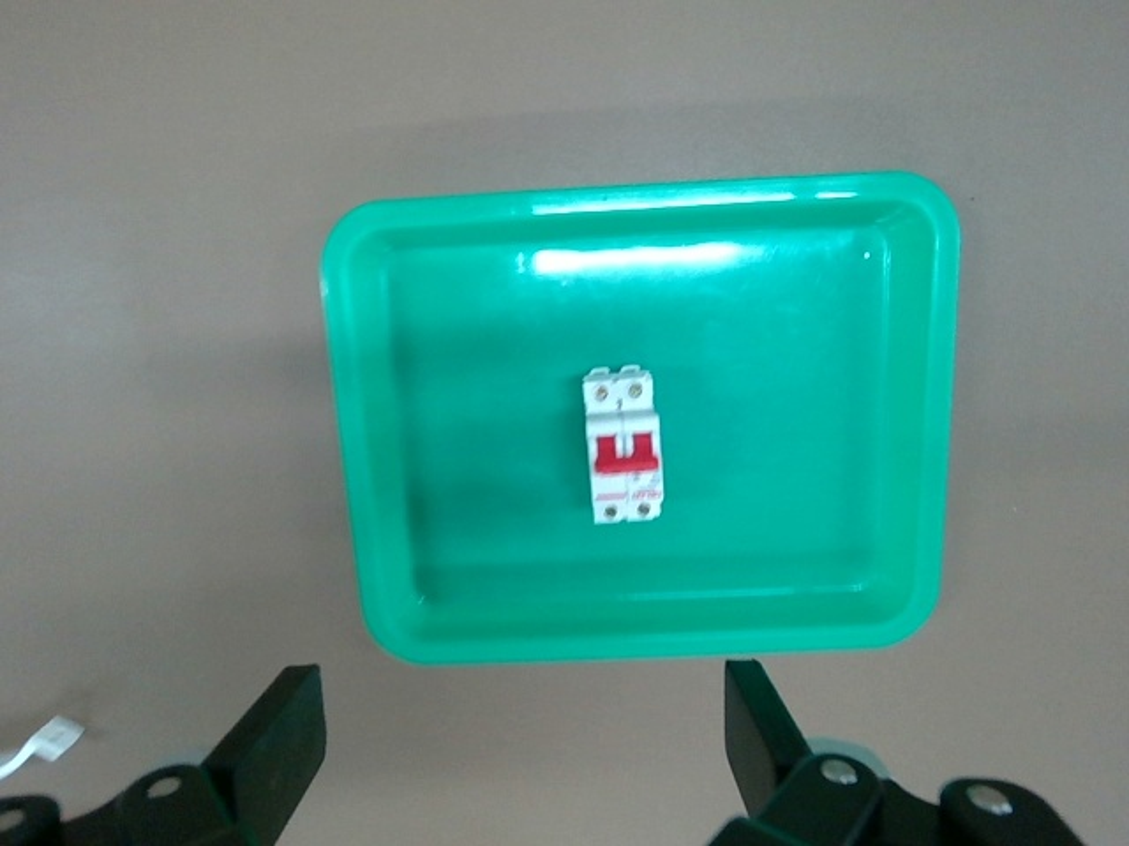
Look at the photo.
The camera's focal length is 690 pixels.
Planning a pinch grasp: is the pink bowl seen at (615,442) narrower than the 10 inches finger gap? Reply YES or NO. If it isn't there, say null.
null
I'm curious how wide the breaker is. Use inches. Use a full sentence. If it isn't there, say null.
The breaker measures 1.4 inches across.
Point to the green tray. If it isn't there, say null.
(440,563)
